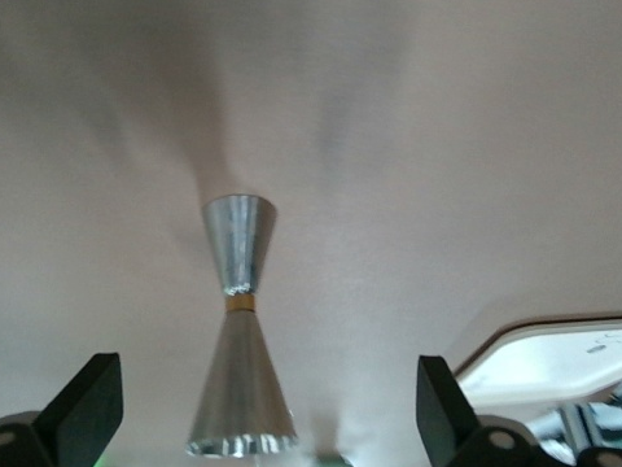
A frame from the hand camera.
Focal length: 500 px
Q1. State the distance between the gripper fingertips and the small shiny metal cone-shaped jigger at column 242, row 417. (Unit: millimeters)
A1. The small shiny metal cone-shaped jigger at column 242, row 417 is 45 millimeters away.

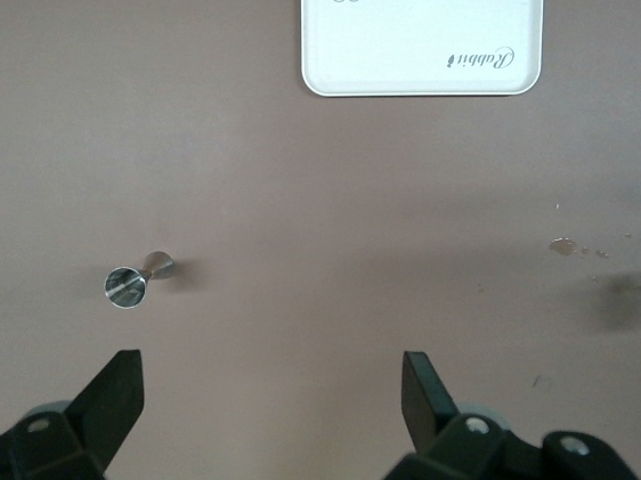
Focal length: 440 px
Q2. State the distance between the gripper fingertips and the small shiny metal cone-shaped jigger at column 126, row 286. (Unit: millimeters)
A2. The small shiny metal cone-shaped jigger at column 126, row 286 is 388 millimeters away.

